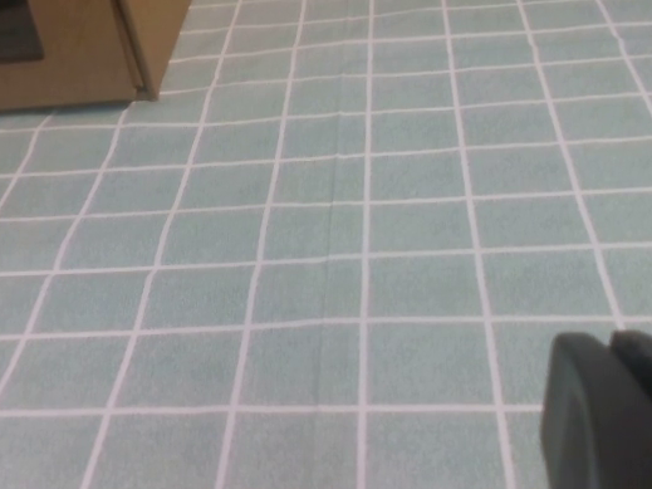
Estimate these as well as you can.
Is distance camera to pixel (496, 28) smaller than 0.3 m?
No
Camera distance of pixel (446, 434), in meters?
0.254 m
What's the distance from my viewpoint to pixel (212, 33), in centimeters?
50.0 cm
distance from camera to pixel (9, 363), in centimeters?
30.2 cm
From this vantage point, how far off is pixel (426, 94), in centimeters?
41.4 cm
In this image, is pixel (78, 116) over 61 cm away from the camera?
No
